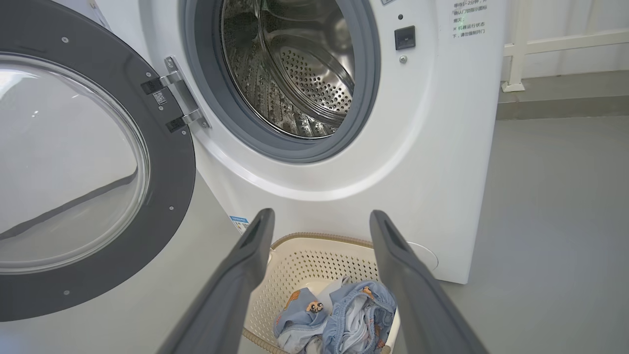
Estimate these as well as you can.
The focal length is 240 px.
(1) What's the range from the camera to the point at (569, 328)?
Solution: 354 millimeters
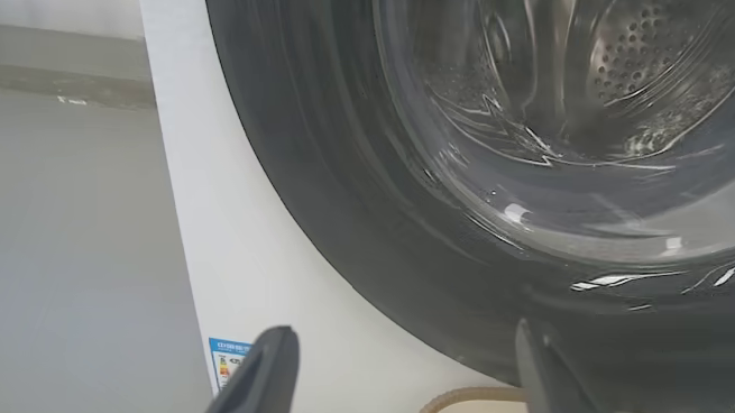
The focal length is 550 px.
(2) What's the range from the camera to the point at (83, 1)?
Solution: 1264 millimeters
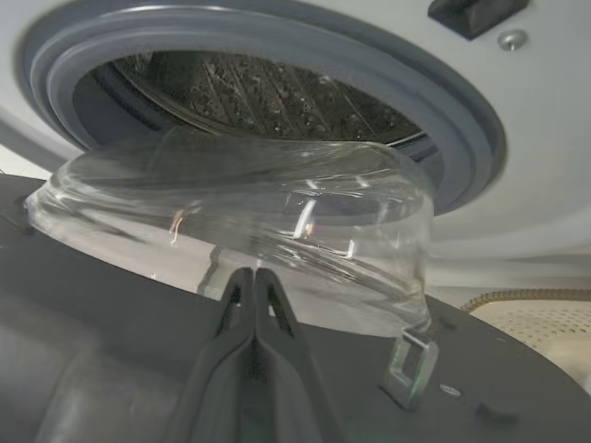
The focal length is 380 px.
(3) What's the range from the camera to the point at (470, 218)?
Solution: 333 millimeters
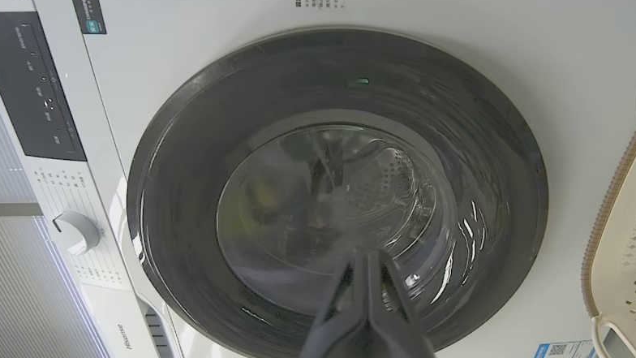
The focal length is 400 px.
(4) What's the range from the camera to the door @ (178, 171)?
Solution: 403 millimeters
